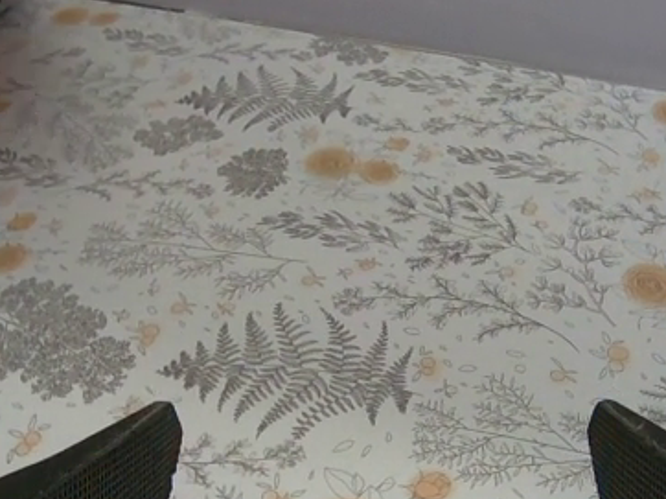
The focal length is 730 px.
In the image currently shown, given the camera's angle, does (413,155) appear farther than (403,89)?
No

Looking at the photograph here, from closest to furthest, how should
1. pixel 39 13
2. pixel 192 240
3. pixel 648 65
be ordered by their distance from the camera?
1. pixel 192 240
2. pixel 648 65
3. pixel 39 13

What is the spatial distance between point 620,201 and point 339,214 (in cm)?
20.8

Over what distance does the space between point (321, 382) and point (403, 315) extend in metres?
0.072

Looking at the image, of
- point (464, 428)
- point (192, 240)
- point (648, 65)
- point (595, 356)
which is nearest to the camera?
point (464, 428)

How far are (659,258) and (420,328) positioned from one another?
0.175 metres

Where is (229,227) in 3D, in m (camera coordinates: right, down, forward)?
(-0.075, -0.015, 0.542)

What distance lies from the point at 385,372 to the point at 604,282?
0.161 meters

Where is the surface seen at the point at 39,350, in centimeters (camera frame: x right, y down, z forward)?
(-18.8, 6.6, 47.3)

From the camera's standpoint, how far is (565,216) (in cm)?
51.9

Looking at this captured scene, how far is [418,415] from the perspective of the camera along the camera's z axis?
411mm

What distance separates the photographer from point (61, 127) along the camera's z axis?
2.146ft

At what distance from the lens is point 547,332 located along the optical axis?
0.445 m

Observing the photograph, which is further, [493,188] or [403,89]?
[403,89]

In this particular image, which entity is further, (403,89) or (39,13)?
(39,13)

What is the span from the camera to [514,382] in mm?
421

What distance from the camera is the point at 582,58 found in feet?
2.165

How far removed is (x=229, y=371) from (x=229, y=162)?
0.209m

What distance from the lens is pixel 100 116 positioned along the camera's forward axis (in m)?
0.661

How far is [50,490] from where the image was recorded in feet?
0.314

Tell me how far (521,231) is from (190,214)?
0.245 metres

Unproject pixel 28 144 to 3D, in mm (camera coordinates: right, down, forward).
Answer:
(-255, -87, 640)

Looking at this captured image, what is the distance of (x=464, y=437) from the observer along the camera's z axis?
1.304ft
